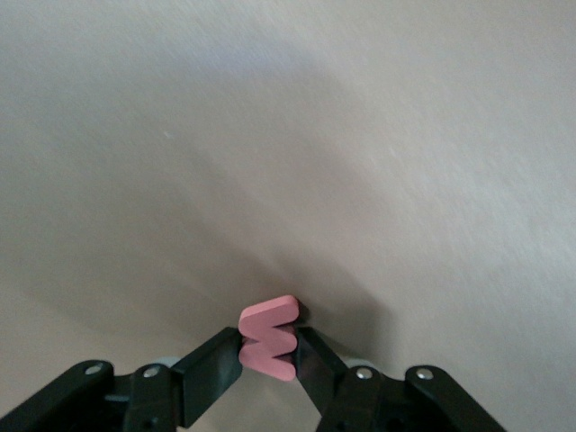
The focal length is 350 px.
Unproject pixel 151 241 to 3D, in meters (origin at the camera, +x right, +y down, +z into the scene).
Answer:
(-0.059, 0.009, 0.149)

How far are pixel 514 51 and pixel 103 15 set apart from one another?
149 millimetres

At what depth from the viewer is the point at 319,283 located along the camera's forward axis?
0.466ft

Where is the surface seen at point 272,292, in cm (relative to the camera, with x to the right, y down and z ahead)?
(-0.8, 3.0, 14.5)

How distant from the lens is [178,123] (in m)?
0.137

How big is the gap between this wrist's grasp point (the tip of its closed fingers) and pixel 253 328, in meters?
0.036

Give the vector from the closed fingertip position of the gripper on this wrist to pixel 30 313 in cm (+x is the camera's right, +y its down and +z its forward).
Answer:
(-11.4, -1.8, 0.1)

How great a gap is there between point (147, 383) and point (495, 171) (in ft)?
0.441

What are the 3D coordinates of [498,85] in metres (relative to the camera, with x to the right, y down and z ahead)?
(0.071, -0.046, 0.119)

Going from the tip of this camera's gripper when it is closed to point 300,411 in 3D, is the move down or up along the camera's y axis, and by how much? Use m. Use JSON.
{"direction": "down", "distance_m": 0.023}

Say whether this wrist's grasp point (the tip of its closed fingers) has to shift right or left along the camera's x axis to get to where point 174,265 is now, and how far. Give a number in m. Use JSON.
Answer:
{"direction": "left", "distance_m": 0.040}

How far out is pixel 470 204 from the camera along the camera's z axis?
0.420 ft

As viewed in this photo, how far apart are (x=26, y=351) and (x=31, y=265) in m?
0.046

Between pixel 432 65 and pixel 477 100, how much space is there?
2.0cm

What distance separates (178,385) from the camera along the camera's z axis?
10.6 centimetres

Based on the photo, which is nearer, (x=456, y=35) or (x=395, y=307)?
(x=456, y=35)

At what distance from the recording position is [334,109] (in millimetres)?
128

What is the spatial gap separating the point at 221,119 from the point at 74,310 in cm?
11.3

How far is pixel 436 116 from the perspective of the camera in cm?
12.4

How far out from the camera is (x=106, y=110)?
0.140m

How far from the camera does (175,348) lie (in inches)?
6.21

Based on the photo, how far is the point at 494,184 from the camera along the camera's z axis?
12.5cm

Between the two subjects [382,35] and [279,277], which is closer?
[382,35]

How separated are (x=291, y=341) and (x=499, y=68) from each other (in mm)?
123
